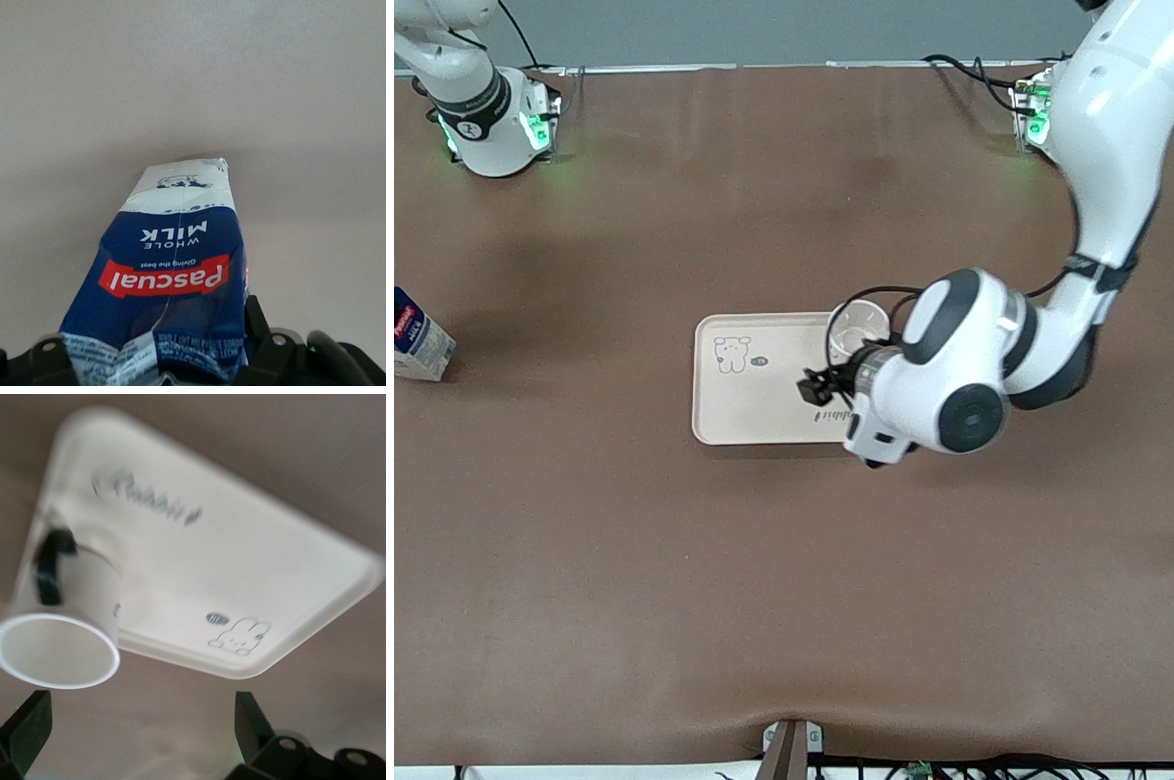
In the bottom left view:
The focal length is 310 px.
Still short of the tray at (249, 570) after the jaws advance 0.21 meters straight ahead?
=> no
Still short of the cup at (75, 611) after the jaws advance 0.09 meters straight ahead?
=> no
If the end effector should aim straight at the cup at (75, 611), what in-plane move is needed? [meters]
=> 0.05 left and 0.04 up
